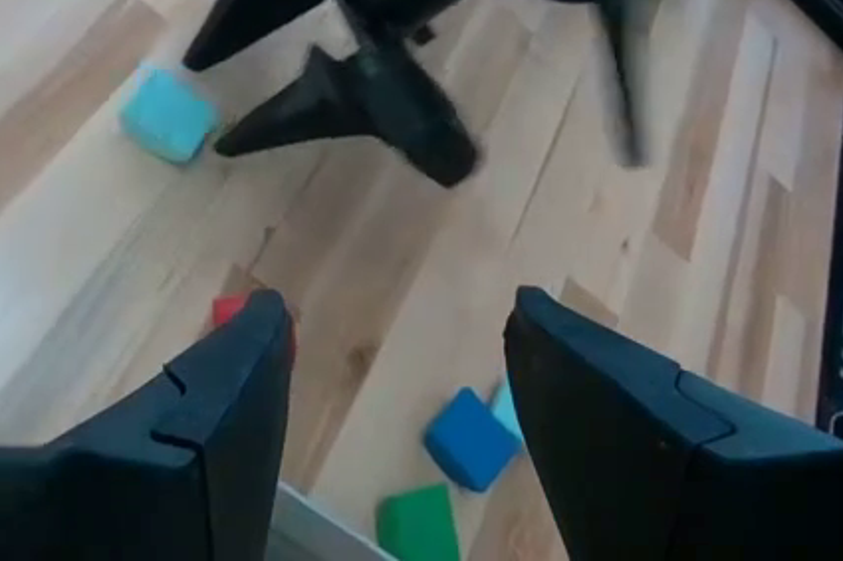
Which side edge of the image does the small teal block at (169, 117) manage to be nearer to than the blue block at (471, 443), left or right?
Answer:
Left.
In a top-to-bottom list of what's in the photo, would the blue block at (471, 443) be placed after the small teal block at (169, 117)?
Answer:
Yes.
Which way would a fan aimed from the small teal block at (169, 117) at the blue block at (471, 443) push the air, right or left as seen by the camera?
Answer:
Right.
